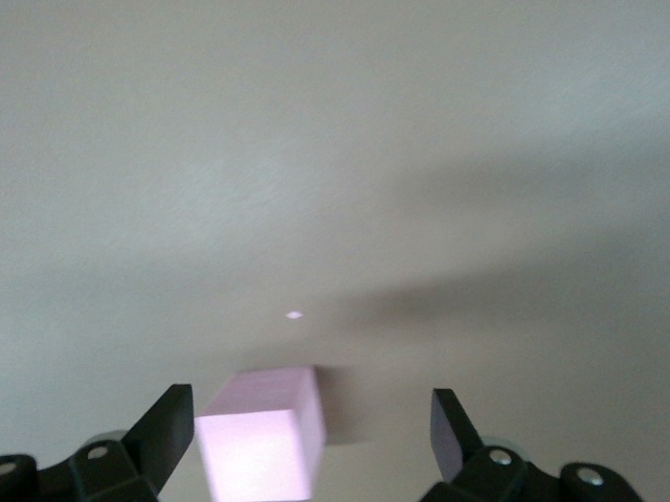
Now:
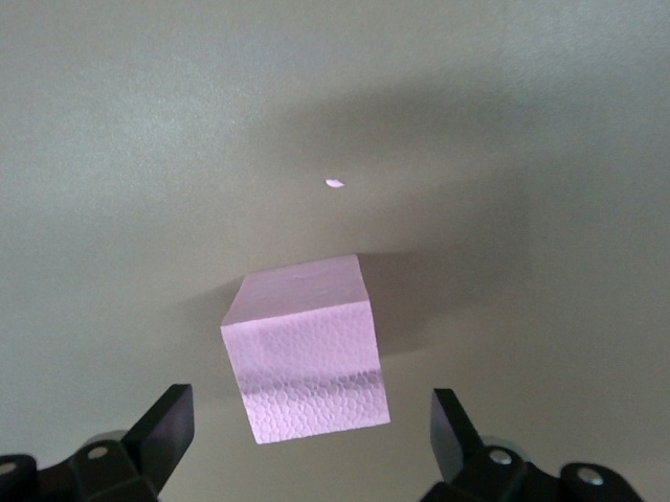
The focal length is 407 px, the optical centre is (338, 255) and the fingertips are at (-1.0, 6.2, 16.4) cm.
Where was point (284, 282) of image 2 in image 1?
[250, 385]
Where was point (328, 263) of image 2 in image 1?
[287, 371]
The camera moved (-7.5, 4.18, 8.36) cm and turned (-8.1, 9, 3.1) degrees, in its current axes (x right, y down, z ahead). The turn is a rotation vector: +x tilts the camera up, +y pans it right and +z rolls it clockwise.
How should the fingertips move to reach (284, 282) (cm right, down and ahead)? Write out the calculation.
Match in image 1: (250, 385)
Lens distortion: small
Corrected for the turn = (250, 385) rotated by (8.1, -9, -3.1) degrees = (190, 335)
Shift in x = 190 - 284 = -94 px
Pixels from centre = 190 - 338 = -148 px
Depth = (focal length · move right - pixels from centre · move ahead) / shift = (407 · (-7.5) - (-148) · 8.36) / (-94) = (-3052.5 - (-1237.28)) / (-94) = -1815.22 / (-94) = 19.3 cm
Right of the camera = (x - centre x) · depth / focal length = (284 - 338) · 19.3 / 407 = -2.6 cm
Down from the camera = (y - centre y) · depth / focal length = (282 - 255) · 19.3 / 407 = 1.3 cm
Offset = (right, down, depth) - fingertips = (-2.6, 1.3, 19.3) - (-1.0, 6.2, 16.4) = (-1.6, -4.9, 2.9) cm
Between the fingers? no
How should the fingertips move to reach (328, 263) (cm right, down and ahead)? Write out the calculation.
Match in image 1: (287, 371)
Lens distortion: small
Corrected for the turn = (287, 371) rotated by (8.1, -9, -3.1) degrees = (228, 318)
Shift in x = 228 - 328 = -100 px
Pixels from centre = 228 - 338 = -110 px
Depth = (focal length · move right - pixels from centre · move ahead) / shift = (407 · (-7.5) - (-110) · 8.36) / (-100) = (-3052.5 - (-919.6)) / (-100) = -2132.9 / (-100) = 21.3 cm
Right of the camera = (x - centre x) · depth / focal length = (328 - 338) · 21.3 / 407 = -0.5 cm
Down from the camera = (y - centre y) · depth / focal length = (263 - 255) · 21.3 / 407 = 0.4 cm
Offset = (right, down, depth) - fingertips = (-0.5, 0.4, 21.3) - (-1.0, 6.2, 16.4) = (0.5, -5.8, 4.9) cm
Between the fingers? no
